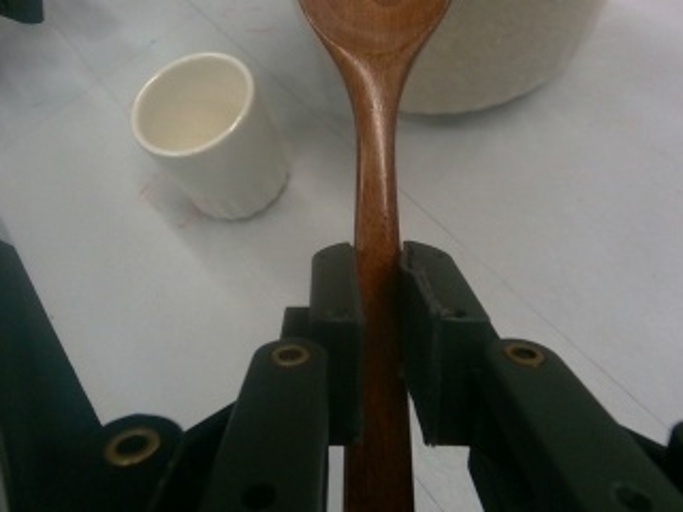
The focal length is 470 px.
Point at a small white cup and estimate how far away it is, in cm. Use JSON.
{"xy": [199, 122], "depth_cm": 26.3}
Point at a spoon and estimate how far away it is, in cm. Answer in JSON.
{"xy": [372, 33], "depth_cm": 10.8}
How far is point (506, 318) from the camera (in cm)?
22.0
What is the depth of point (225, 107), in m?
0.259
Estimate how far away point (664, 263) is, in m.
0.216
